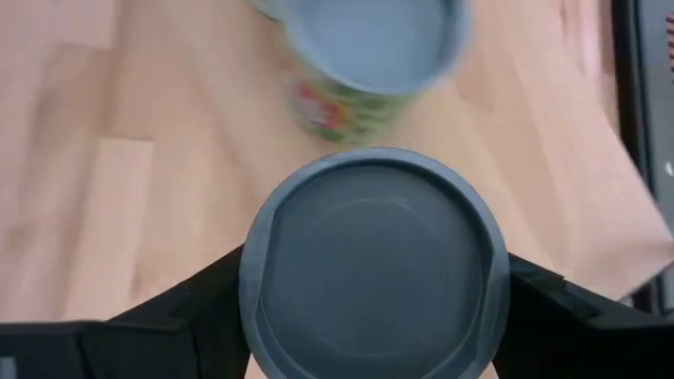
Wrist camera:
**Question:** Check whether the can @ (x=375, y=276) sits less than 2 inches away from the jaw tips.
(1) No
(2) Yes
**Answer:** 2

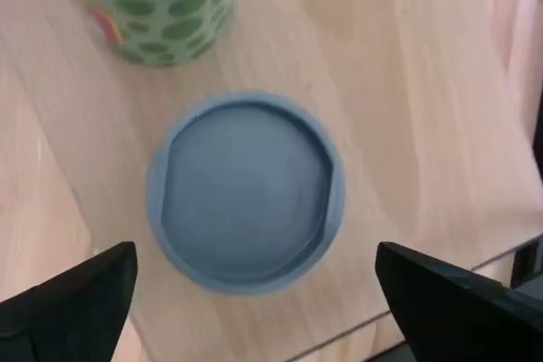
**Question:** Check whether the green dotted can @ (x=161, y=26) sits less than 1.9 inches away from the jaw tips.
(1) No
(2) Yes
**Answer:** 1

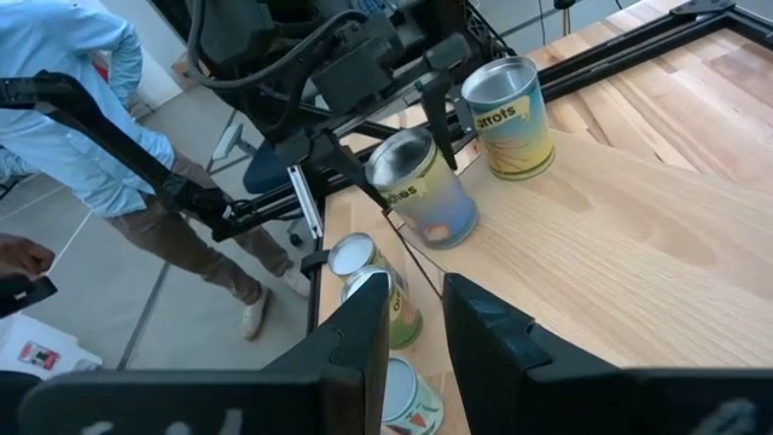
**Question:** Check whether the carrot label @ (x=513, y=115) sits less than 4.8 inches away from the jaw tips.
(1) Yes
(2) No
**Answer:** 2

